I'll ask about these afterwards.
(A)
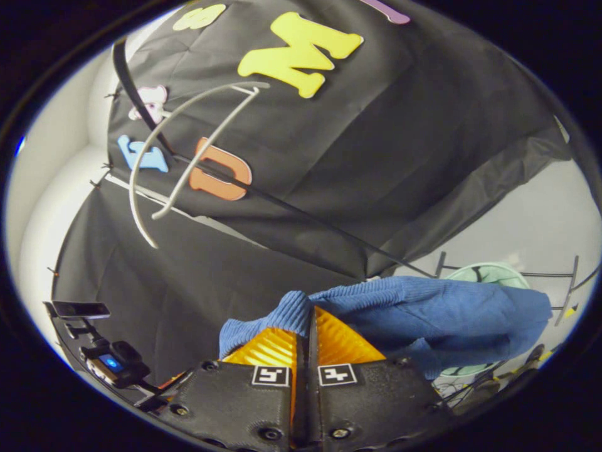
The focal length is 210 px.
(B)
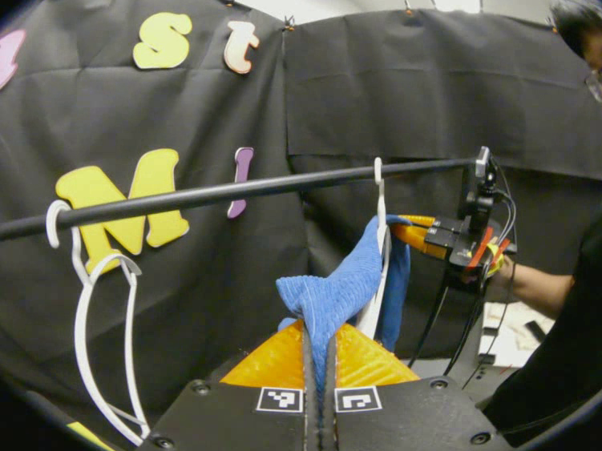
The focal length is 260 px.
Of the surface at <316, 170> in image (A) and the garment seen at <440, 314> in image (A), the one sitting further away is the surface at <316, 170> in image (A).
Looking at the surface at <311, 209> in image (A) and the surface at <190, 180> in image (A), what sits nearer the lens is the surface at <190, 180> in image (A).
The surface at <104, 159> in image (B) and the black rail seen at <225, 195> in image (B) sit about 19 inches from each other.
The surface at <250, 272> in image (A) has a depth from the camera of 33 inches.
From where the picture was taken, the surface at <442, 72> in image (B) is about 23 inches away.
